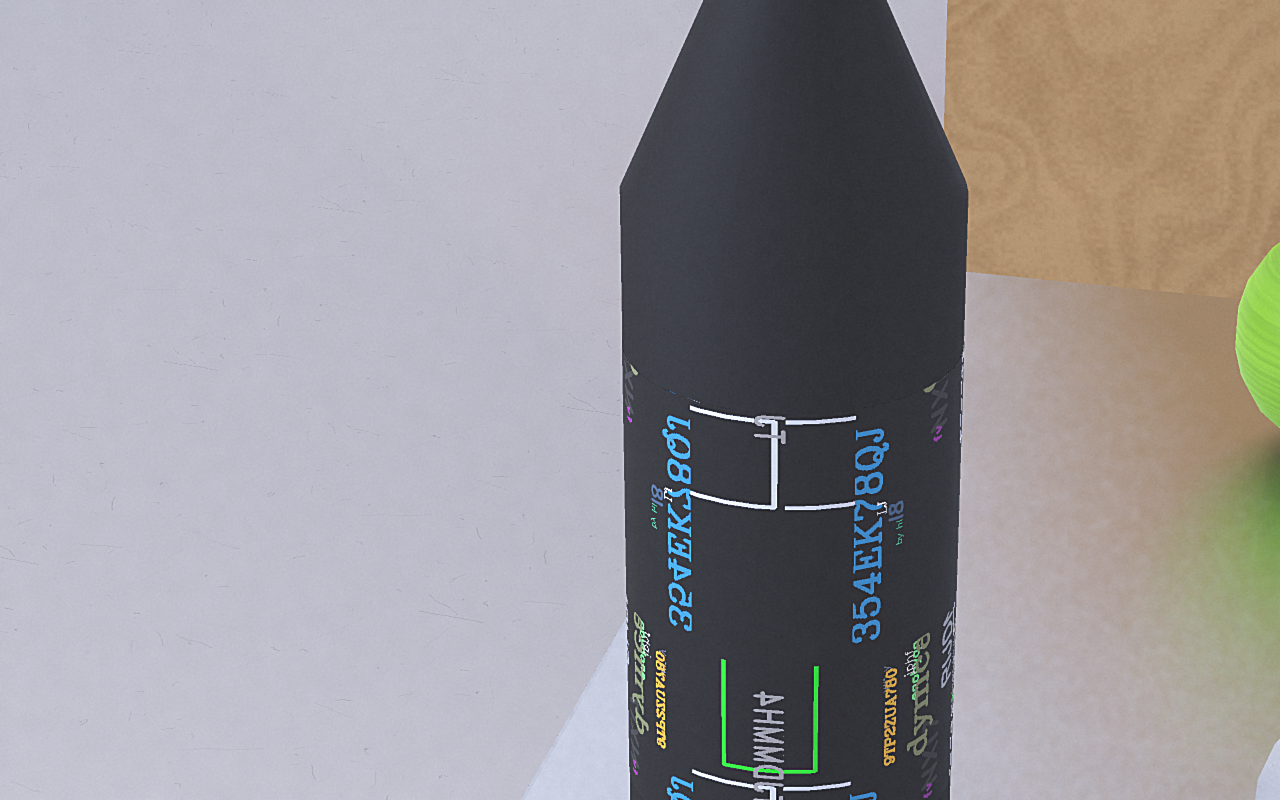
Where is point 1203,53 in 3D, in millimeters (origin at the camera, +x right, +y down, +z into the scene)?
(228, -140, 1368)

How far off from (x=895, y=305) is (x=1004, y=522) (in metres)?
0.289

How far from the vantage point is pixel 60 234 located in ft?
10.933

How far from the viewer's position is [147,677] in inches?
100.68

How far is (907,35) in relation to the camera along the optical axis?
381.8 centimetres

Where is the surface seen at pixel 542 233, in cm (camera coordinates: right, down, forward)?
(-9.6, -16.3, 331.8)

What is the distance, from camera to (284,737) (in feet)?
8.126

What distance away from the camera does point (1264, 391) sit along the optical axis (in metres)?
1.011

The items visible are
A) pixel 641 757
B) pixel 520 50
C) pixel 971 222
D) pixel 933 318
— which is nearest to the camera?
pixel 933 318

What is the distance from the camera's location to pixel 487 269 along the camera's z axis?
3241 millimetres

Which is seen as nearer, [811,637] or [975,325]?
[811,637]

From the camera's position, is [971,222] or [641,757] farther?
[971,222]

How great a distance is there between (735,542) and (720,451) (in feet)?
0.071

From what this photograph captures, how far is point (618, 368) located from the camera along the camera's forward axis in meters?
3.037

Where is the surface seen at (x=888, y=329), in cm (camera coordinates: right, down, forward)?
(5.3, -1.5, 71.6)

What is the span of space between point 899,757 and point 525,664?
71.31 inches

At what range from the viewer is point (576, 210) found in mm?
3370

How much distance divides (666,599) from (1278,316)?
31.4 centimetres

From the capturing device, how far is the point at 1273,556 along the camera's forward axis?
97.2 cm

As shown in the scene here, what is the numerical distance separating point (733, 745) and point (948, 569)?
0.062 meters

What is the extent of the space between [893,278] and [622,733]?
0.219 metres

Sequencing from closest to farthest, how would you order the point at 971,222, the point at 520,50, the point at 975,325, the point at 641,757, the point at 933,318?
the point at 933,318 → the point at 641,757 → the point at 975,325 → the point at 971,222 → the point at 520,50
